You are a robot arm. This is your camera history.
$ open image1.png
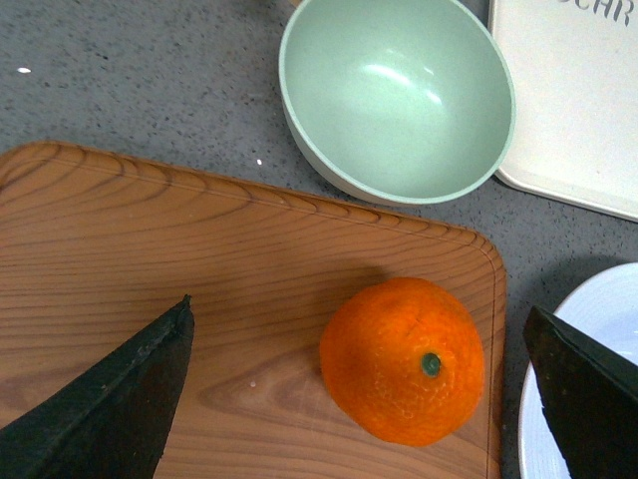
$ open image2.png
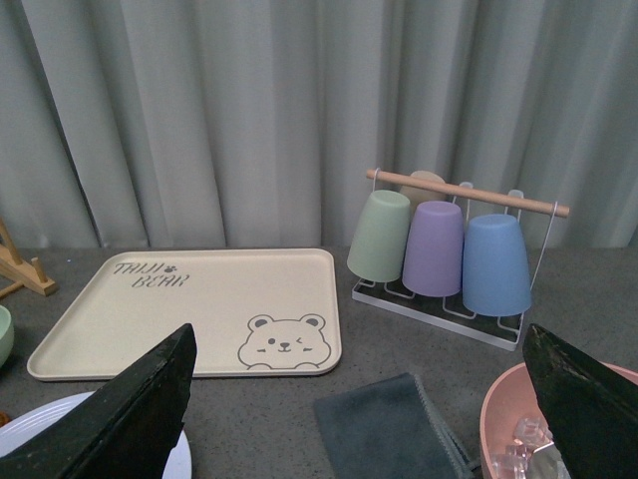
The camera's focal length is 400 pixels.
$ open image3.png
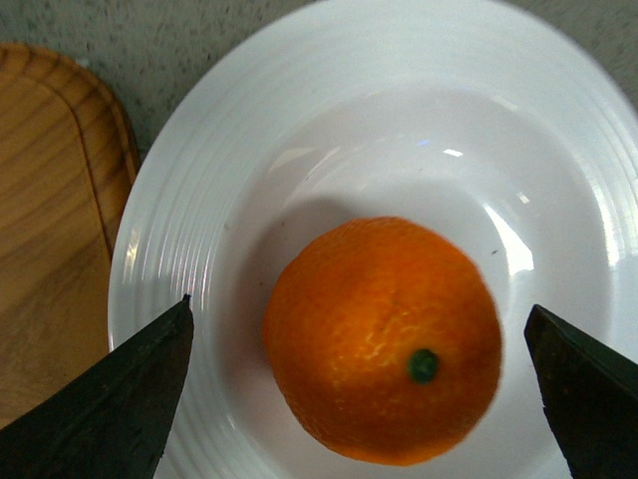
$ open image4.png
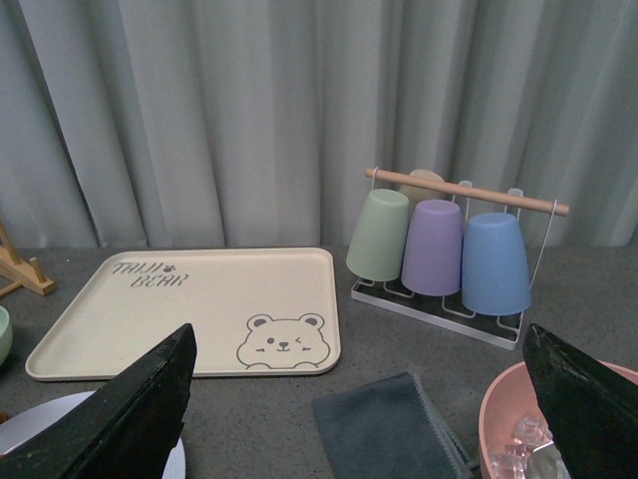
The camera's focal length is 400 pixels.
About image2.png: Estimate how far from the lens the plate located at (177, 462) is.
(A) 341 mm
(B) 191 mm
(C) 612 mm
A

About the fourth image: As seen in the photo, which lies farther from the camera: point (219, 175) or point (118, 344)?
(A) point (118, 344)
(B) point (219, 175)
B

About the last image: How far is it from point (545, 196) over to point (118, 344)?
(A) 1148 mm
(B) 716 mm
B

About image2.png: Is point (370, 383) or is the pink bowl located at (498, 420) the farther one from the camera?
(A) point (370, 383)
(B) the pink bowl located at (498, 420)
A

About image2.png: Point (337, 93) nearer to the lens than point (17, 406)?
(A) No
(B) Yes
A

